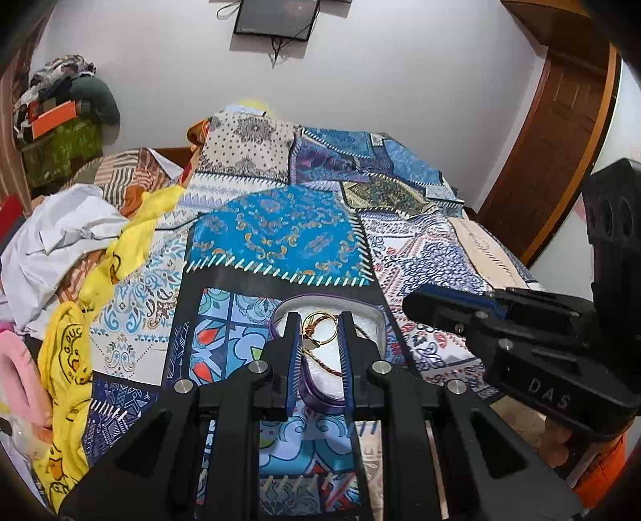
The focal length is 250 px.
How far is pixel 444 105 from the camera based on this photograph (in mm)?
1334

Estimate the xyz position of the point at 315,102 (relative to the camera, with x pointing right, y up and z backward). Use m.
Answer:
(-0.032, 0.921, -1.253)

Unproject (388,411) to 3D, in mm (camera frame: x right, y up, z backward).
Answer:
(20, -45, -61)

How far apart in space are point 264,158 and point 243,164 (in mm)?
50

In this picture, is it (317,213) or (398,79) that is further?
(398,79)

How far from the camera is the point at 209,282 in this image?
22.5 cm

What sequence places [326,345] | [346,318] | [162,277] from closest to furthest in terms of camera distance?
[346,318] < [326,345] < [162,277]

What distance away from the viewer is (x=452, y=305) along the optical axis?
0.113 metres

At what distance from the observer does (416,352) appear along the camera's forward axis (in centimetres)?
19.0

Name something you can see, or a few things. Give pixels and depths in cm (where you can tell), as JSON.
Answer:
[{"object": "brown-and-gold cord", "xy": [330, 369]}, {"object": "patchwork bedspread", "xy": [281, 237], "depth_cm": 30.7}, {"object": "yellow cloth", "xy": [120, 249], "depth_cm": 28.7}, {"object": "shallow purple-rimmed jewelry tray", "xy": [321, 395], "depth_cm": 15.5}, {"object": "gold ring", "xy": [321, 327]}, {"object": "wooden door", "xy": [561, 132]}]

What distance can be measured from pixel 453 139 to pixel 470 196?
70.8cm

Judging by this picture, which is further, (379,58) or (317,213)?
(379,58)

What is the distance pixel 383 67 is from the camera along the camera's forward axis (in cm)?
112.4

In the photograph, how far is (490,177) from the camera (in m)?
1.842

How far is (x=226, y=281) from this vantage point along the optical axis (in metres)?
0.229

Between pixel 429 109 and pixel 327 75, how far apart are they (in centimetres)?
74.6

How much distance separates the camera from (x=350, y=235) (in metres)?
0.335

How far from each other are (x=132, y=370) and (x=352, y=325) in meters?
0.226
